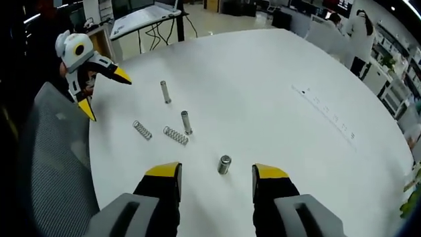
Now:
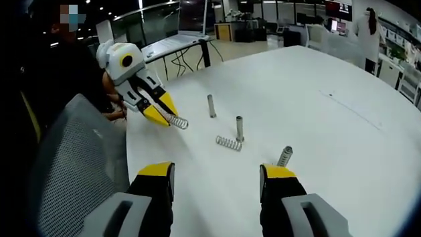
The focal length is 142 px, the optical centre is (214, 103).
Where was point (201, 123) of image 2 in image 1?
[153, 109]
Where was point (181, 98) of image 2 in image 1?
[142, 77]
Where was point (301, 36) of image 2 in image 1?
[292, 19]
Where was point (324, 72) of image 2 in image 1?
[303, 65]
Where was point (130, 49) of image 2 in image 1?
[82, 39]
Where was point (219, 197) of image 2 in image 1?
hidden
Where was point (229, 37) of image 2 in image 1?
[217, 8]
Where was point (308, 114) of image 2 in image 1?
[271, 112]
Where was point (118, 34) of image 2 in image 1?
out of view
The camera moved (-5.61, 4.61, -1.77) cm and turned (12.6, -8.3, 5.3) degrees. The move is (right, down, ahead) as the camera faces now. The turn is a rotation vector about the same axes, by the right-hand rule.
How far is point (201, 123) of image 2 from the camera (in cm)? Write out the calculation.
In image 1: (153, 109)
Lens distortion: too large to triangulate
Estimated depth ~ 33.4 cm
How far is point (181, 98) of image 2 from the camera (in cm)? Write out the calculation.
In image 1: (142, 77)
Lens distortion: too large to triangulate
Estimated depth ~ 44.4 cm
